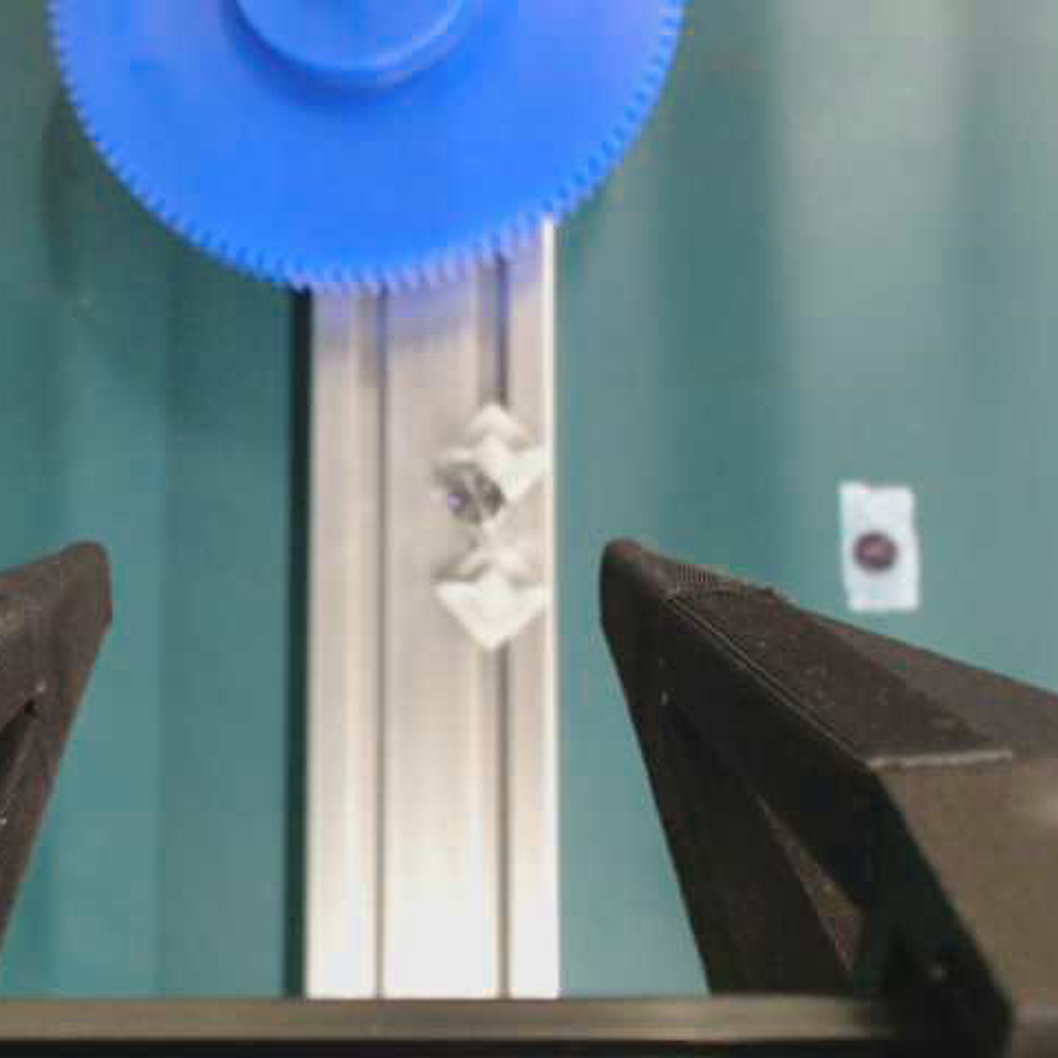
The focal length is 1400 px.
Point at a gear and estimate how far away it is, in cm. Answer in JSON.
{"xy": [336, 144], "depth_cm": 36.2}
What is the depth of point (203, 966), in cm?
39.1
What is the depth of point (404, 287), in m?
0.390
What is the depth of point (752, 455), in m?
0.393
